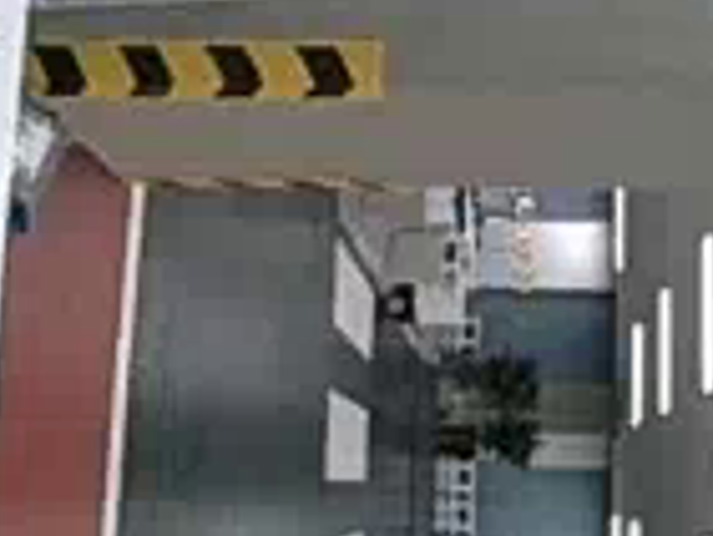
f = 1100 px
What's the length of the vector from point x=184, y=396 to point x=42, y=270?
a) 4.03 meters
b) 7.42 meters
c) 1.19 meters
d) 2.19 meters

c

Of the two, point x=184, y=396 and point x=503, y=149, which is closest to the camera?
a) point x=503, y=149
b) point x=184, y=396

a

In this picture, how far from the camera is point x=482, y=88?
a) 8.39 meters
b) 2.21 meters
c) 4.31 meters
d) 16.34 meters

b

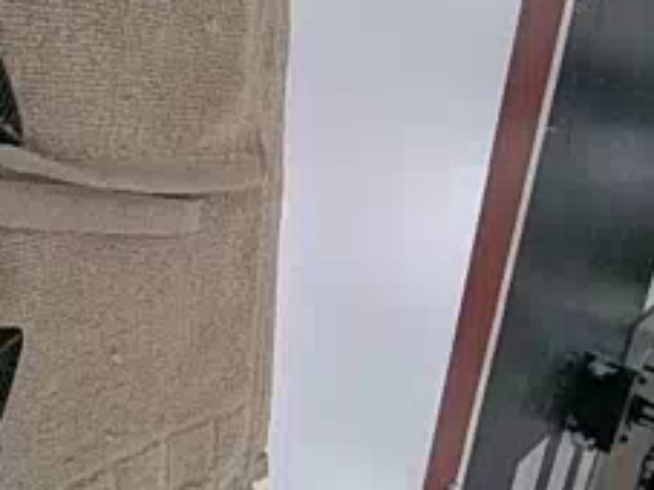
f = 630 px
What's the length of the vector from point x=534, y=445 to point x=577, y=318?
a) 1.78 meters
b) 7.32 meters
c) 0.88 meters
d) 3.61 meters

c

Of the two, point x=494, y=309 and point x=577, y=318, which is closest to the camera?
a) point x=577, y=318
b) point x=494, y=309

b

In this picture, how far from the camera is point x=540, y=180?
a) 3.10 meters
b) 6.11 meters
c) 8.59 meters
d) 4.35 meters

a

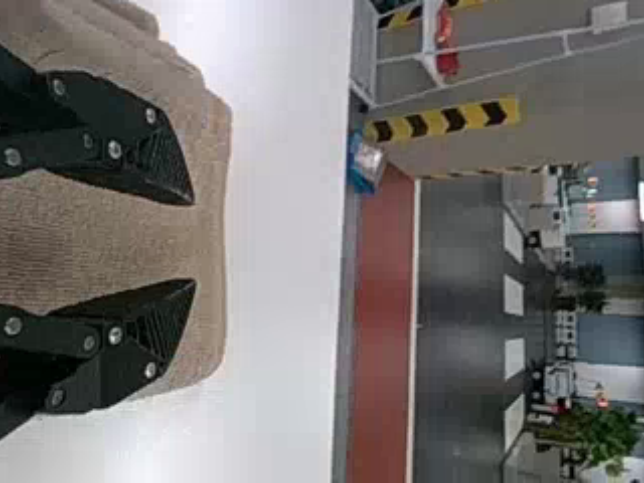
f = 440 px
What's the length of the vector from point x=389, y=45 to point x=431, y=19?
a) 0.47 meters
b) 0.26 meters

a

Of the two, point x=403, y=236 and point x=389, y=45, which is closest to the camera?
a) point x=389, y=45
b) point x=403, y=236

a

In this picture, how far from the camera is point x=578, y=236?
a) 24.89 meters
b) 12.44 meters

b

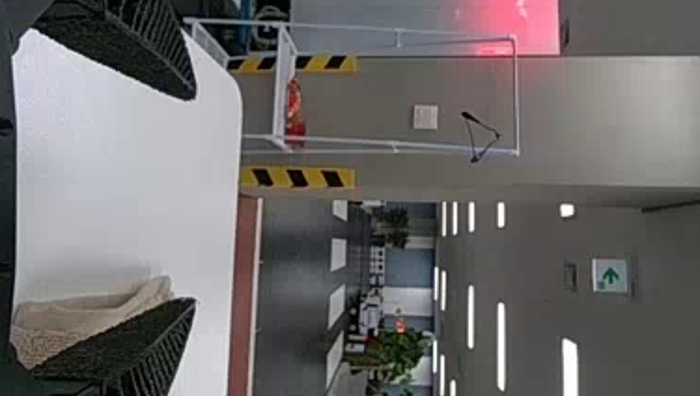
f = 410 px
What's the length of the vector from point x=389, y=301 to point x=333, y=236?
a) 5.71 meters
b) 10.67 meters
c) 19.95 meters

a

Of the two, point x=389, y=301 and point x=596, y=266, which is closest to the camera?
a) point x=389, y=301
b) point x=596, y=266

b

In this picture, how far from the camera is point x=333, y=236?
a) 4.27 meters
b) 6.69 meters

b

